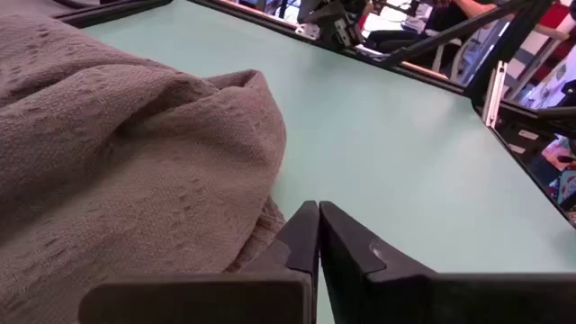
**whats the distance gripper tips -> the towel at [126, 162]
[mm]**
The towel at [126, 162] is 123 mm away.

